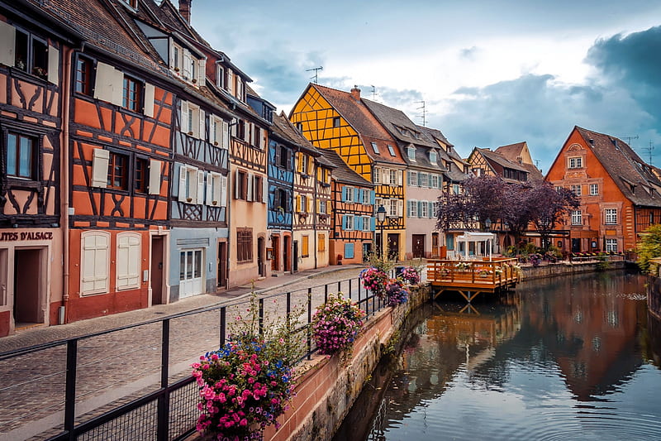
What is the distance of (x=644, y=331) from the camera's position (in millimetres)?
20297

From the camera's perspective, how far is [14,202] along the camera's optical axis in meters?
11.5

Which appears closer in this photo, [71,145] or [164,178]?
[71,145]

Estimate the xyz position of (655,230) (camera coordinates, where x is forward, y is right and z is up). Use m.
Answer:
(28.47, 17.39, -0.53)

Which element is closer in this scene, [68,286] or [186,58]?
[68,286]

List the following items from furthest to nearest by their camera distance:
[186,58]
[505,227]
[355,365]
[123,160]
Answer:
[505,227] > [186,58] > [123,160] > [355,365]

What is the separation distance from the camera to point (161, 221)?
17.0 meters

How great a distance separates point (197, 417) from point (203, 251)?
48.6 ft

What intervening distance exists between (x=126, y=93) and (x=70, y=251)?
4.96 meters

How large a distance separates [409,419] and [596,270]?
41095 millimetres

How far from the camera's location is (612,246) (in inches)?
2190

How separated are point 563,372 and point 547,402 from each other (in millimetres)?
2966

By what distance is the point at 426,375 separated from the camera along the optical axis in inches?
550

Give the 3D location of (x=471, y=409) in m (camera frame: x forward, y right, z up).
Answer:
(11.30, 2.99, -4.02)

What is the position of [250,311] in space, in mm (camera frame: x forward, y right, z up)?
(6289, -942, -1074)

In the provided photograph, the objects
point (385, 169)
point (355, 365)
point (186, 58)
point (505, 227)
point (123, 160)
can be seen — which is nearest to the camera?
point (355, 365)

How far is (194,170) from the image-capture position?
18.6 metres

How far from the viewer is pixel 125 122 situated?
15.1 meters

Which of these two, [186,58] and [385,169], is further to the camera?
[385,169]

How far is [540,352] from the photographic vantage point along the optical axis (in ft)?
55.7

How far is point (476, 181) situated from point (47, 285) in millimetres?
35157

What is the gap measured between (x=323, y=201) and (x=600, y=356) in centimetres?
2163

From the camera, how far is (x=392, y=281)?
56.6ft
